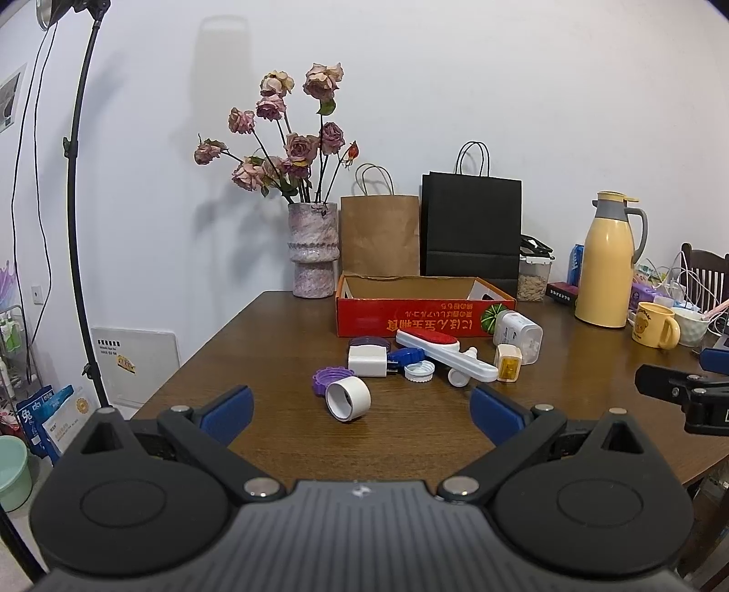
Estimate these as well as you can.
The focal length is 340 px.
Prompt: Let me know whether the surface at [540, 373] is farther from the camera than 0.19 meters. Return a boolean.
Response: true

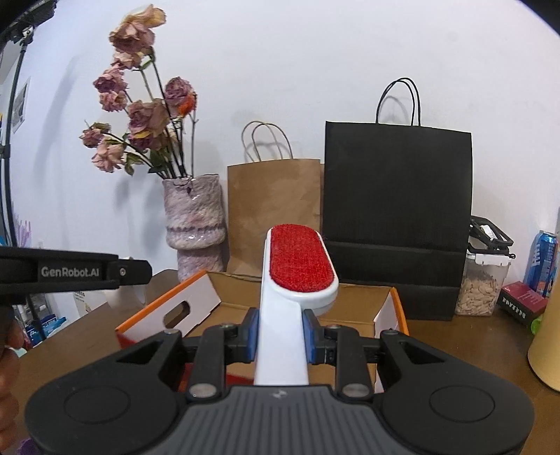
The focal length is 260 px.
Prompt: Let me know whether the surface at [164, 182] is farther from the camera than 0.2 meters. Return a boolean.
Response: true

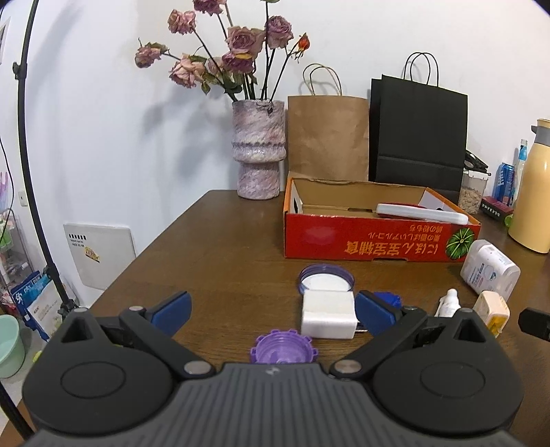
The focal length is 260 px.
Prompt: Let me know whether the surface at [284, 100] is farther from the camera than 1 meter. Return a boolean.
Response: false

